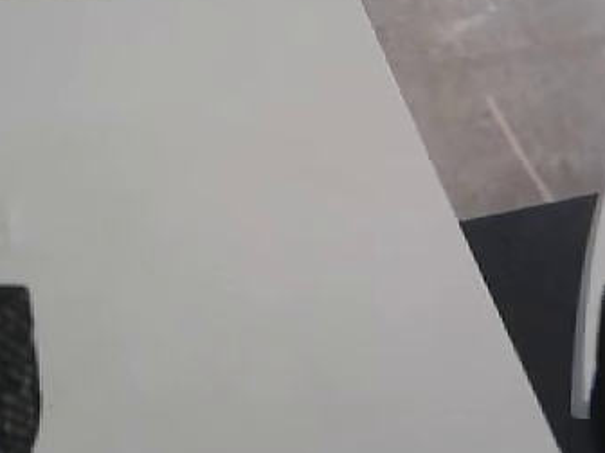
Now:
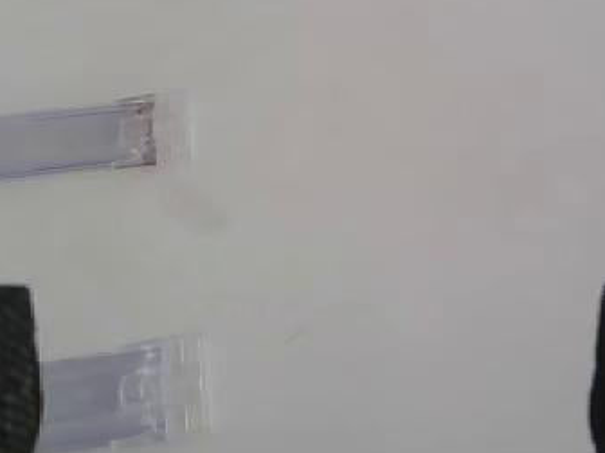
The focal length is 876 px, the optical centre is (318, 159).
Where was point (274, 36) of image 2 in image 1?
[104, 346]
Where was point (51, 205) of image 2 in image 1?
out of view
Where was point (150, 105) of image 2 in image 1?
out of view
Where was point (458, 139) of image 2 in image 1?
[269, 446]
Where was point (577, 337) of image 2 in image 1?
out of view
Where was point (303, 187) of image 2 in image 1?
out of view
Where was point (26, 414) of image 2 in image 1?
on the gripper
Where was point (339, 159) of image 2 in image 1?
out of view
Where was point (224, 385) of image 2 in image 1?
out of view
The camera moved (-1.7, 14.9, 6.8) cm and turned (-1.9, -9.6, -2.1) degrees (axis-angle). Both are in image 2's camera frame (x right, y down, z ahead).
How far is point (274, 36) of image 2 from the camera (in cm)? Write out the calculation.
In image 1: (104, 346)
Lens distortion: small
Corrected for the turn = (104, 346) rotated by (1.9, 9.6, 2.1) degrees = (250, 306)
Shift in y = 306 - 36 = 270 px
Pixels from centre = 306 - 159 = 147 px
Depth = (focal length * move down - pixels from centre * move ahead) / shift = (876 * 14.9 - 147 * 6.8) / 270 = (13052.4 - 999.6) / 270 = 12052.8 / 270 = 44.6 cm
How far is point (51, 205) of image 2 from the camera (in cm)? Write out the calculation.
In image 1: out of view, so can't triangulate
Estimated depth ≈ 38.5 cm
